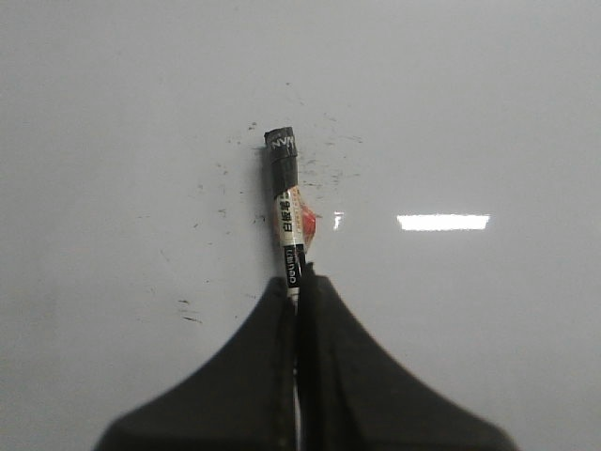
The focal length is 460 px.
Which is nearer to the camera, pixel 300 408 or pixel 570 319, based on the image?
pixel 300 408

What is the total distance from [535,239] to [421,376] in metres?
0.13

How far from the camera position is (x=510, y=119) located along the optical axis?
0.35 m

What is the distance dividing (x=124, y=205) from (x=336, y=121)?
166 mm

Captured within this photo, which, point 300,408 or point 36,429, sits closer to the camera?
point 300,408

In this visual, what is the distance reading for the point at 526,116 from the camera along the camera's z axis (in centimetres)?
34.8

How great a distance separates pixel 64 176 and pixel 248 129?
13.7 centimetres

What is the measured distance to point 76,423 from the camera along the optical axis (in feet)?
1.09

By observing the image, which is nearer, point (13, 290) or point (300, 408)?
point (300, 408)

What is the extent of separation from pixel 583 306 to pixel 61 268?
375mm

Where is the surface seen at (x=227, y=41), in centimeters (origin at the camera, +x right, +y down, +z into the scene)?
(-5.4, -12.0, 34.2)

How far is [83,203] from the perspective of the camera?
33.3cm

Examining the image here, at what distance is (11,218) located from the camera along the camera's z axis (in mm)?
333

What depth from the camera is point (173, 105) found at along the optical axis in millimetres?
338

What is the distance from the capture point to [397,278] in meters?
0.34

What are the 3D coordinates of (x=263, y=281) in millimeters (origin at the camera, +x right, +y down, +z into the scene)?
(-28, 56, 336)

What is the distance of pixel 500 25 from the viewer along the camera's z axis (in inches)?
13.77

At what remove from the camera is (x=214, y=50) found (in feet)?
1.12

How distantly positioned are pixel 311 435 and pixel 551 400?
1.014ft

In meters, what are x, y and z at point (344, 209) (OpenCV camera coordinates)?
(0.032, 0.004, 0.343)

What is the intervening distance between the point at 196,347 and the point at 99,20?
0.25 meters
